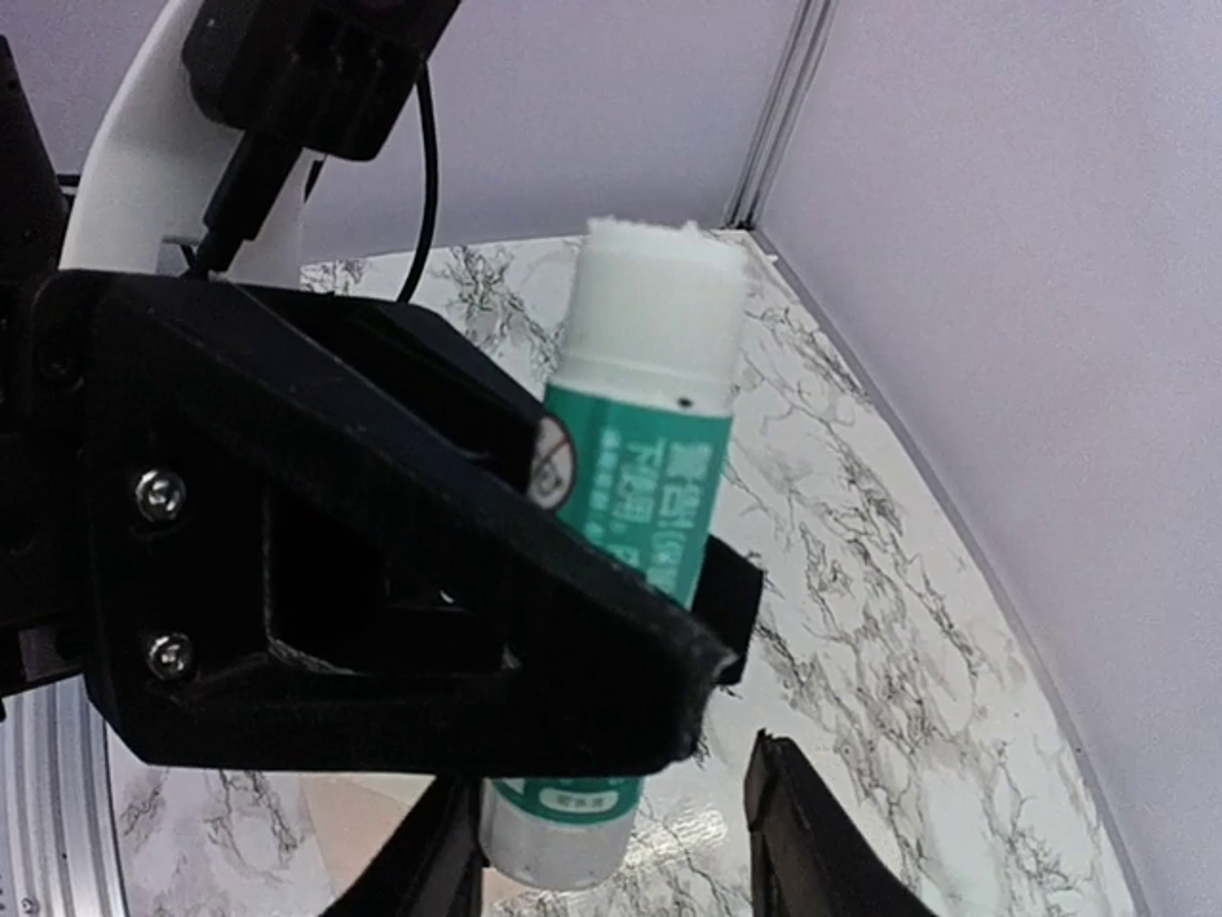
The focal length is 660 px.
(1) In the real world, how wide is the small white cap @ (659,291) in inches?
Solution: 0.6 in
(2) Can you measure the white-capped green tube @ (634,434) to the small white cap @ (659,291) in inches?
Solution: 0.5 in
